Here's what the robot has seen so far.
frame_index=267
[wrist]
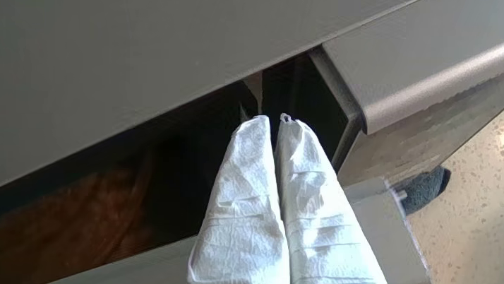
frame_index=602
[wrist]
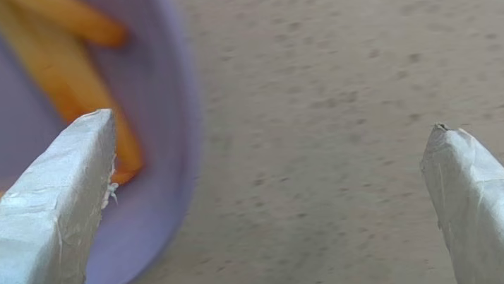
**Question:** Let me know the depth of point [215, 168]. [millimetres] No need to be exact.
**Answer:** 168 mm.

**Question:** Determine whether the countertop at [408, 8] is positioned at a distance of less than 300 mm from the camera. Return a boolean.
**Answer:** True

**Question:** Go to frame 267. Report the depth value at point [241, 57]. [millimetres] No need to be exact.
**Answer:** 144 mm.

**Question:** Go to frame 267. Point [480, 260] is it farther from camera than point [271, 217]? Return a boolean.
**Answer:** True

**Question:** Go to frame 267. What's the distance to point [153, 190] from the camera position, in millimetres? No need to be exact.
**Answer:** 371 mm.

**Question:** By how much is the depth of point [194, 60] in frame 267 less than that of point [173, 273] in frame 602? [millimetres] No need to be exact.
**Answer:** 57 mm.

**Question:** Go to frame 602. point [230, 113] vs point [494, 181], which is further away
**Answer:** Point [230, 113].

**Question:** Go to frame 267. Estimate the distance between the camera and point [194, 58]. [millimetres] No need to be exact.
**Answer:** 144 mm.

